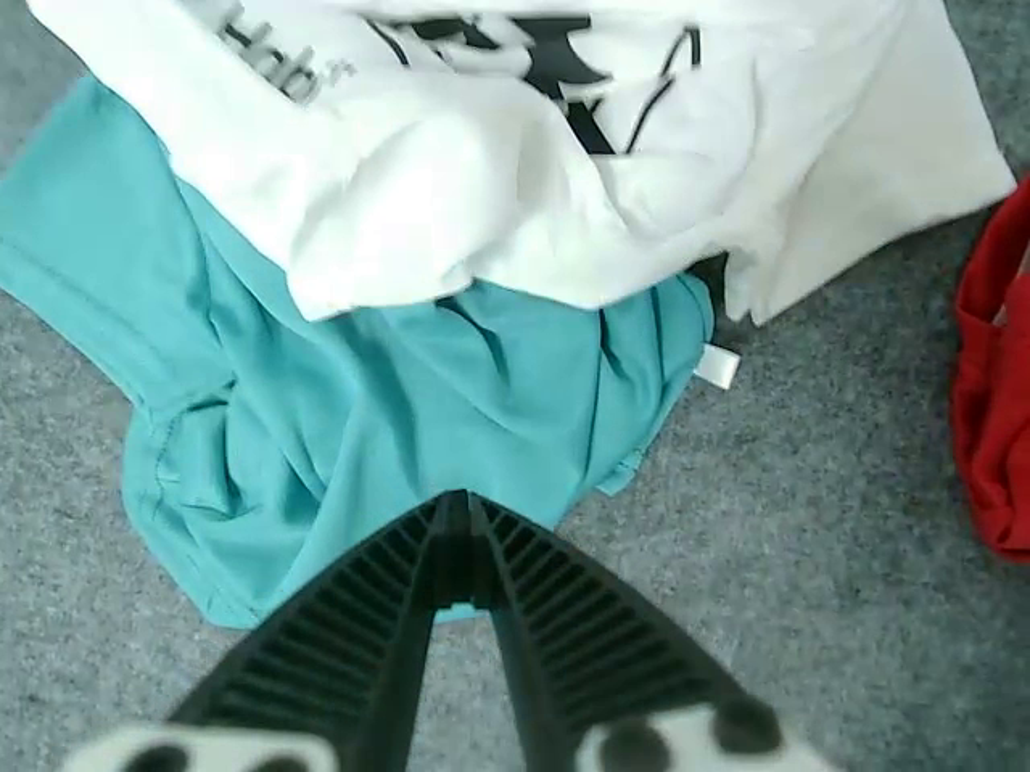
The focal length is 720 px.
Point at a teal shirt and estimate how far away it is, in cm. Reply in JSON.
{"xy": [404, 404], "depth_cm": 24.3}
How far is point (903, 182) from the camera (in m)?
0.217
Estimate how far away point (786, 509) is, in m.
0.248
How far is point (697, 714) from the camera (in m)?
0.077
